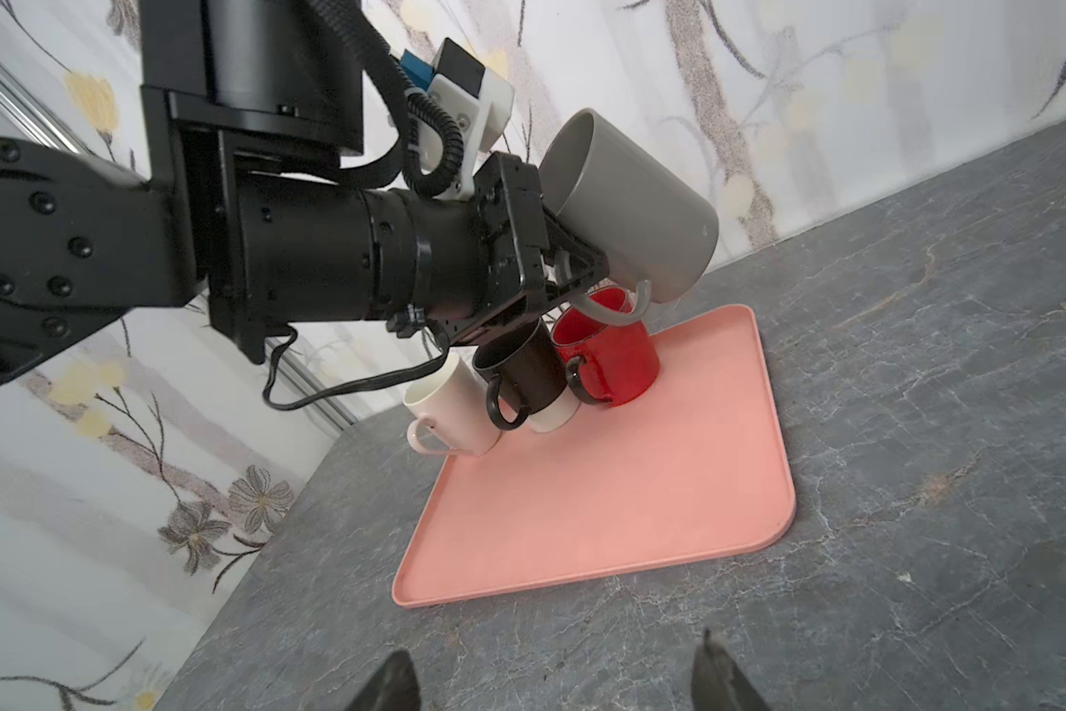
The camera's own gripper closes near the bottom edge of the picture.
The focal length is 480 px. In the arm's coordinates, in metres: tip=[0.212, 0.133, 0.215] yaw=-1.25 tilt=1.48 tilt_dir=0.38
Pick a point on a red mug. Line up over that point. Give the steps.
Red mug: at (612, 362)
Going straight down, the gripper lands: below the image
Error right in the image ≈ -0.018 m
Error up in the image ≈ 0.353 m
Image right, in the arm's axes = (cos(yaw), sin(yaw)) = (cos(-1.25), sin(-1.25)) = (0.315, -0.949)
Image up, in the arm's axes = (-sin(yaw), cos(yaw)) = (0.949, 0.315)
Move = error right * image right + error up * image up = -0.018 * (0.315, -0.949) + 0.353 * (0.949, 0.315) = (0.329, 0.128) m
Goal = tip + move = (0.212, 0.133) + (0.329, 0.128) = (0.541, 0.261) m
Length of the move = sqrt(0.329^2 + 0.128^2) = 0.353 m
Lined up to begin with (within 0.02 m)? 0.353 >= 0.02, so no
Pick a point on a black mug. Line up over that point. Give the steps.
Black mug: at (523, 369)
Going straight down, the gripper lands: below the image
Error right in the image ≈ -0.098 m
Error up in the image ≈ 0.369 m
Image right, in the arm's axes = (cos(yaw), sin(yaw)) = (cos(-1.25), sin(-1.25)) = (0.315, -0.949)
Image up, in the arm's axes = (-sin(yaw), cos(yaw)) = (0.949, 0.315)
Move = error right * image right + error up * image up = -0.098 * (0.315, -0.949) + 0.369 * (0.949, 0.315) = (0.319, 0.209) m
Goal = tip + move = (0.212, 0.133) + (0.319, 0.209) = (0.531, 0.342) m
Length of the move = sqrt(0.319^2 + 0.209^2) = 0.381 m
Lined up to begin with (within 0.02 m)? 0.381 >= 0.02, so no
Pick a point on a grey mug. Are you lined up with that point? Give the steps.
Grey mug: at (633, 205)
Going straight down, the gripper lands: below the image
Error right in the image ≈ 0.059 m
Error up in the image ≈ 0.254 m
Image right, in the arm's axes = (cos(yaw), sin(yaw)) = (cos(-1.25), sin(-1.25)) = (0.315, -0.949)
Image up, in the arm's axes = (-sin(yaw), cos(yaw)) = (0.949, 0.315)
Move = error right * image right + error up * image up = 0.059 * (0.315, -0.949) + 0.254 * (0.949, 0.315) = (0.260, 0.024) m
Goal = tip + move = (0.212, 0.133) + (0.260, 0.024) = (0.472, 0.157) m
Length of the move = sqrt(0.260^2 + 0.024^2) = 0.261 m
Lined up (within 0.02 m)? 0.261 >= 0.02, so no
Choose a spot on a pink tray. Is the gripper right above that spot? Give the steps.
Pink tray: at (589, 510)
Going straight down, the gripper lands: below the image
Error right in the image ≈ -0.083 m
Error up in the image ≈ 0.250 m
Image right, in the arm's axes = (cos(yaw), sin(yaw)) = (cos(-1.25), sin(-1.25)) = (0.315, -0.949)
Image up, in the arm's axes = (-sin(yaw), cos(yaw)) = (0.949, 0.315)
Move = error right * image right + error up * image up = -0.083 * (0.315, -0.949) + 0.250 * (0.949, 0.315) = (0.211, 0.158) m
Goal = tip + move = (0.212, 0.133) + (0.211, 0.158) = (0.423, 0.291) m
Length of the move = sqrt(0.211^2 + 0.158^2) = 0.264 m
Lined up (within 0.02 m)? 0.264 >= 0.02, so no
